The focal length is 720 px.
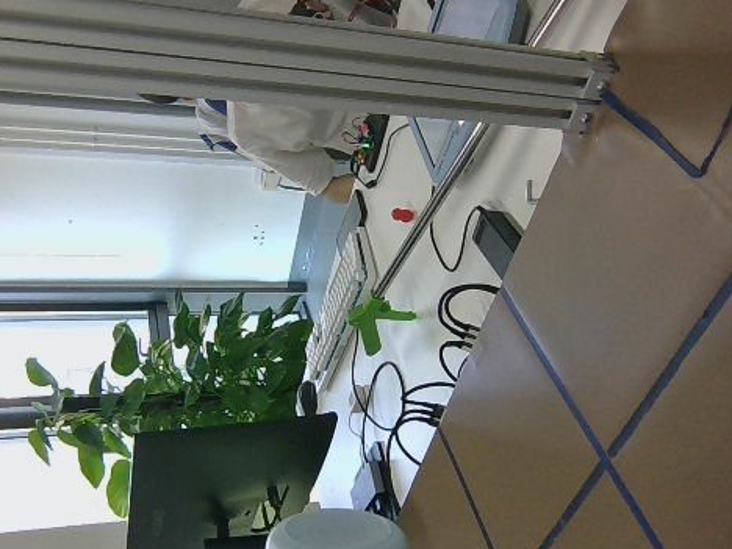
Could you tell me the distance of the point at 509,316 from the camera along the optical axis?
794 mm

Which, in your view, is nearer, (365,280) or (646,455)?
(646,455)

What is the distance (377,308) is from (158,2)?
2.324 ft

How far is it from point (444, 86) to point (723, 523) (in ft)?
1.292

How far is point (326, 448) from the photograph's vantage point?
3.993ft

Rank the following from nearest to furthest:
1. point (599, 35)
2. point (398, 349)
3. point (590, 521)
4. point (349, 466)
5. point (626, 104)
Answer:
point (626, 104)
point (590, 521)
point (599, 35)
point (398, 349)
point (349, 466)

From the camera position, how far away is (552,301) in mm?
717

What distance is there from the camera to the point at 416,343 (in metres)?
1.193

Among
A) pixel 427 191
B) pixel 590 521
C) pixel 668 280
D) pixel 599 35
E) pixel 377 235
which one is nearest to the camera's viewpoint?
pixel 668 280

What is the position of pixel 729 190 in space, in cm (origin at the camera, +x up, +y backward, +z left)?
(6.0, -52.1, -25.9)

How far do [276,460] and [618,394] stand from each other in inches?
27.90

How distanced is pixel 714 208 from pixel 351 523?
1.216 ft

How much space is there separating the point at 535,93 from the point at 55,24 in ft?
1.234

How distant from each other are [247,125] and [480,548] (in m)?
1.145

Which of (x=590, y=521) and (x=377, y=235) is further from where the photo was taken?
(x=377, y=235)

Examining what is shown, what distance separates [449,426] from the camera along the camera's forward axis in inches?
36.64

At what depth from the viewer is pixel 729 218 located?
520 mm

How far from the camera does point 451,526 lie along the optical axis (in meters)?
0.925

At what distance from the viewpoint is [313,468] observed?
1.246 m

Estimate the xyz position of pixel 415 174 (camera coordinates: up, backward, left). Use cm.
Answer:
(16.3, -119.3, -8.0)

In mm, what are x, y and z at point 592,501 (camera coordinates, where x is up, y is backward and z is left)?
(-209, -659, -208)

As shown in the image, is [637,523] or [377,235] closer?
[637,523]

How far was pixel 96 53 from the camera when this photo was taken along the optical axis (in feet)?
1.675
